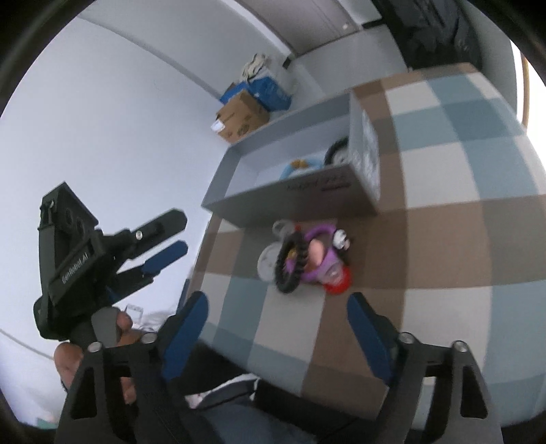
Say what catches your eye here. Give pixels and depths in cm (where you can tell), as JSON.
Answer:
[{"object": "white disc", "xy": [268, 261], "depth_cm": 20.8}, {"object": "black bead bracelet", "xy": [288, 263]}, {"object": "blue ring", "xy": [296, 168]}, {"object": "purple ring", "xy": [322, 254]}]

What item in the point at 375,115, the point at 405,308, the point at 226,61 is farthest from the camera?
the point at 226,61

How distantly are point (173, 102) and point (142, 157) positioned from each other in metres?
0.38

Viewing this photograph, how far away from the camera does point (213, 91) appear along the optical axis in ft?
3.66

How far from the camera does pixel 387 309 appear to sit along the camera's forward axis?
12.0 centimetres

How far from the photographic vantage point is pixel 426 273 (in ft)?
0.37

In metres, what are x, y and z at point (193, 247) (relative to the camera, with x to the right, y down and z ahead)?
(-0.447, 0.053, 1.040)

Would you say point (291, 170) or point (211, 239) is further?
point (211, 239)

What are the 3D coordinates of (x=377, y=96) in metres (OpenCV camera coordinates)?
(0.126, -0.180, 0.203)

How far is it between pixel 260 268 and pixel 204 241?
0.482ft

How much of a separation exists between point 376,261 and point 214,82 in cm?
154.2

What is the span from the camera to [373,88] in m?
0.21

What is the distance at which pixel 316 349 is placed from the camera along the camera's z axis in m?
0.14

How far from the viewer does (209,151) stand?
1.09 metres

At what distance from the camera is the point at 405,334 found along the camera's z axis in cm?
6.9

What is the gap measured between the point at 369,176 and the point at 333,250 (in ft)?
0.20

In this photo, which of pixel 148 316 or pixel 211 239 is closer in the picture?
pixel 211 239

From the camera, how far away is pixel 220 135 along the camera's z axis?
42.01 inches
